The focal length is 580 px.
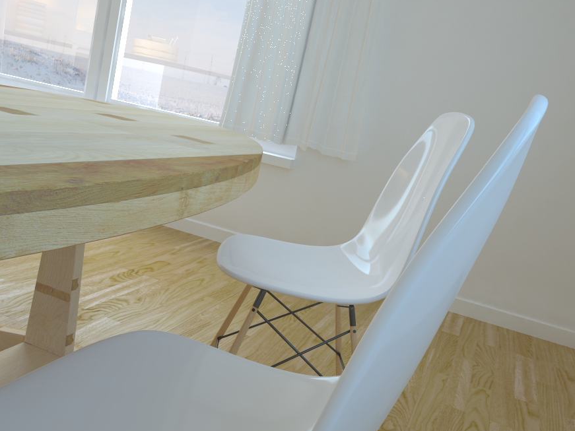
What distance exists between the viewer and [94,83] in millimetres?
3534

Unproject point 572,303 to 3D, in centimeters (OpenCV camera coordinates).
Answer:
(130, 40, 266)

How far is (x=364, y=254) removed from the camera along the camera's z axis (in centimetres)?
153

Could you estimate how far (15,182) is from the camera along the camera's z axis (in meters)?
0.56

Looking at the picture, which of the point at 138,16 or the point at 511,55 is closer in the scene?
the point at 511,55

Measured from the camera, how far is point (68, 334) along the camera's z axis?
60.4 inches

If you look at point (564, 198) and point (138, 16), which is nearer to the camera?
point (564, 198)

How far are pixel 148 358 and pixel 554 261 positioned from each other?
231cm

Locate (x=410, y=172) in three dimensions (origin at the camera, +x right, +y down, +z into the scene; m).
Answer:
(0.32, -0.11, 1.48)

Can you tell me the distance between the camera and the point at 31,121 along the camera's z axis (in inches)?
40.7

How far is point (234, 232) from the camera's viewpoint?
3231 mm

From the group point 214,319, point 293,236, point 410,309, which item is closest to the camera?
point 410,309

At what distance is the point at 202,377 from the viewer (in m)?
0.82

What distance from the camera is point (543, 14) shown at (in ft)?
8.35

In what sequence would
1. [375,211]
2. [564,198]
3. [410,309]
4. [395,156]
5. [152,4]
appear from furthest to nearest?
[152,4], [395,156], [564,198], [375,211], [410,309]

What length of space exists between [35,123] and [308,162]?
2100 mm

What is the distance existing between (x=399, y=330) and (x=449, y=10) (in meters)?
2.60

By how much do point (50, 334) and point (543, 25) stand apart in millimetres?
2341

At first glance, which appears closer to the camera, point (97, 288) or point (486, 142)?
point (97, 288)

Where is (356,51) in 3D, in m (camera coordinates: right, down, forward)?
(0.34, -0.81, 2.81)

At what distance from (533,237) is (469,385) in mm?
927

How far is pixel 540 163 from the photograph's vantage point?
8.63 ft

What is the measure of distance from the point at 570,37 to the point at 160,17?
220 centimetres
